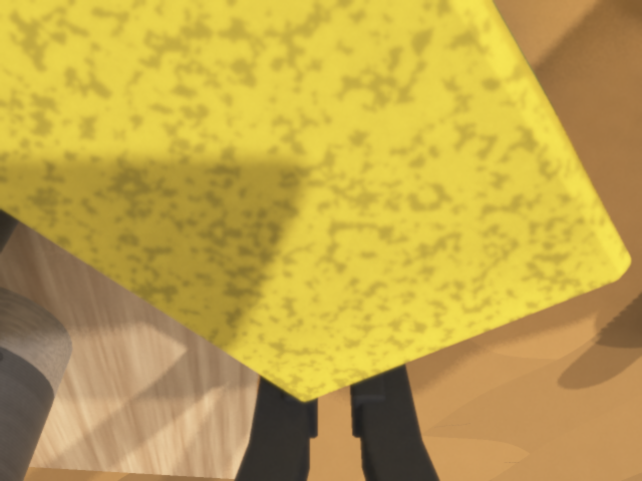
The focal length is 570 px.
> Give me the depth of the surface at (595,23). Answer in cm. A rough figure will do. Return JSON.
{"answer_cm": 9}
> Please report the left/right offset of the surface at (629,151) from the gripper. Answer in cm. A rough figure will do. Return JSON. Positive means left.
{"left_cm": -6}
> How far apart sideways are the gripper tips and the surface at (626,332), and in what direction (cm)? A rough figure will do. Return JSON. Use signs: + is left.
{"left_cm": -8}
